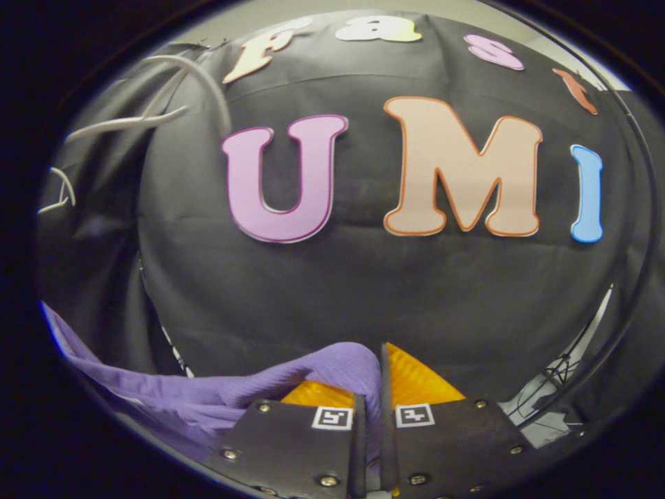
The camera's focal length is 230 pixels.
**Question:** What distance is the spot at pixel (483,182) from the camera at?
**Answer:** 12.5 in

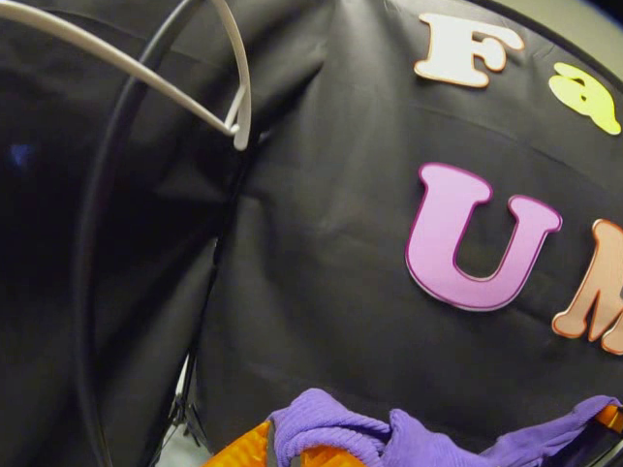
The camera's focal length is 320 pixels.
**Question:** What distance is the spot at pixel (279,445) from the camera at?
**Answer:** 3.7 in

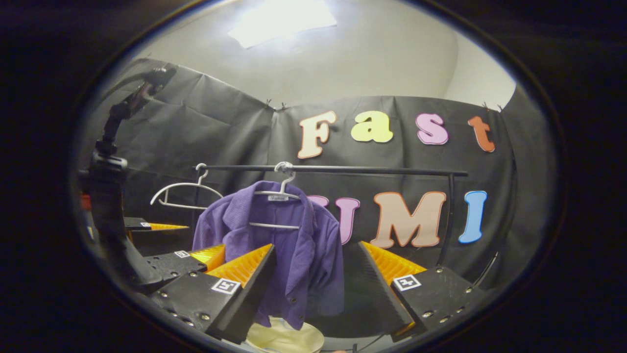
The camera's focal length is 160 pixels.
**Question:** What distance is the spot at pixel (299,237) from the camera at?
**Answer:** 14.2 in

